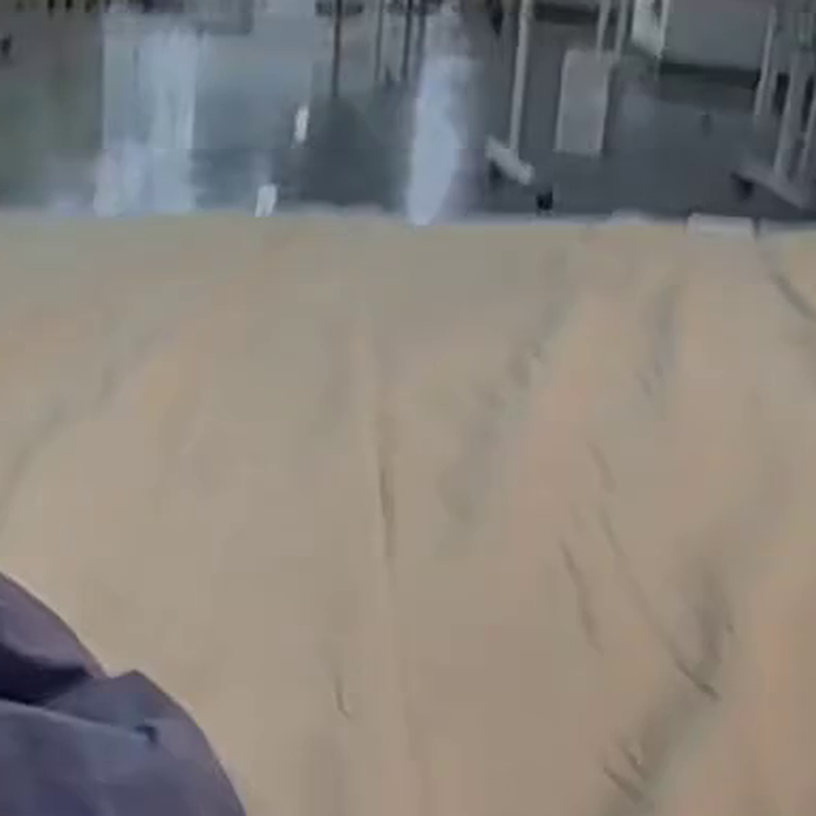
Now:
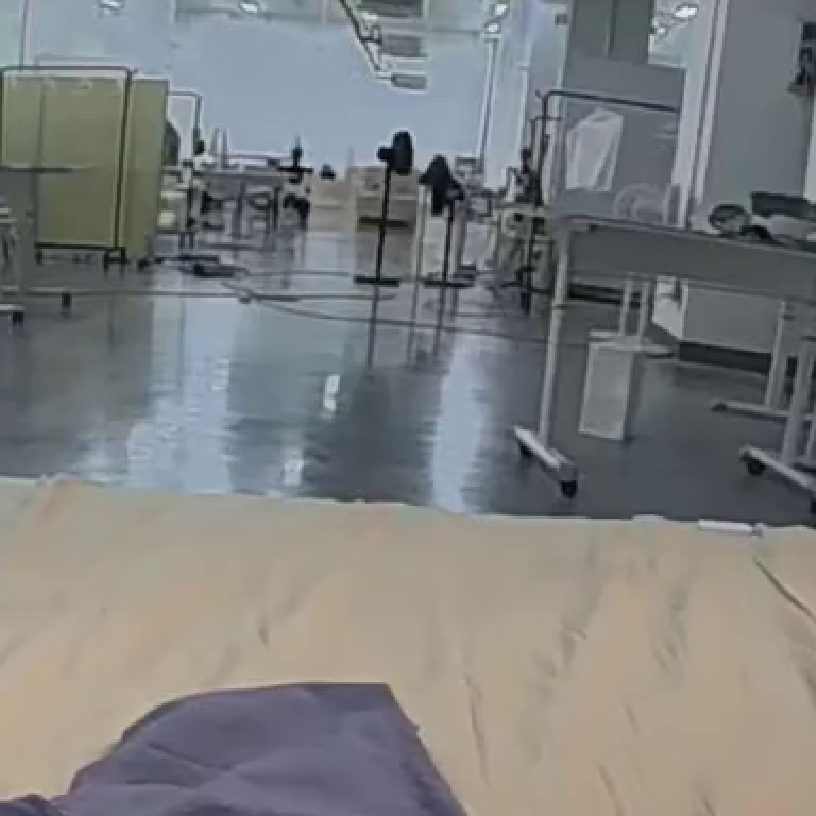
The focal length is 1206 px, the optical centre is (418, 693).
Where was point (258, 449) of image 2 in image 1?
[226, 180]
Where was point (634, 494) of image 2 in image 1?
[612, 199]
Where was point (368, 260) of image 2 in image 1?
out of view
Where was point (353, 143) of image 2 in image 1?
out of view
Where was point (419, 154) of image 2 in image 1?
out of view
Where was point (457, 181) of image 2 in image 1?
out of view
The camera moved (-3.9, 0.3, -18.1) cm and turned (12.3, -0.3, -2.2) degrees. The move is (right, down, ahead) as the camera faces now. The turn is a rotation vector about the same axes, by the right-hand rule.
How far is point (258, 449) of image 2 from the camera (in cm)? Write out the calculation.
Match in image 1: (226, 180)
Lens distortion: too large to triangulate
Estimated depth: about 337.8 cm
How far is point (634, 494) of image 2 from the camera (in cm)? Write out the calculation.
Match in image 1: (612, 199)
Lens distortion: too large to triangulate
Estimated depth: about 321.9 cm
